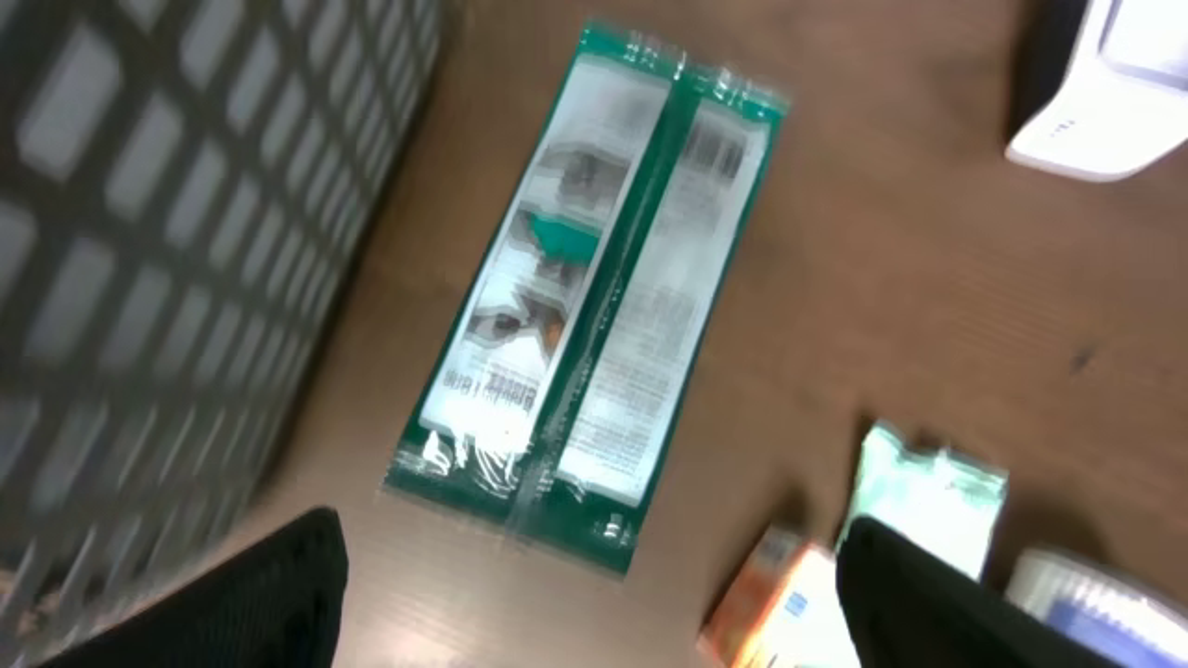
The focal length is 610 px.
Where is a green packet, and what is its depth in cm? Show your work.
Pixel: (930, 492)
Edges: (856, 483), (995, 517)
Apparent size = sqrt((995 - 856)^2 + (517 - 483)^2) = 143 px
Physical size ≈ 7.5 cm
Distance from the camera = focal length * physical size / apparent size = 610 * 7.5 / 143 = 32.0 cm
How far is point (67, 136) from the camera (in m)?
0.113
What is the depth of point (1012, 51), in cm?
41.7
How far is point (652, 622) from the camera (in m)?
0.330
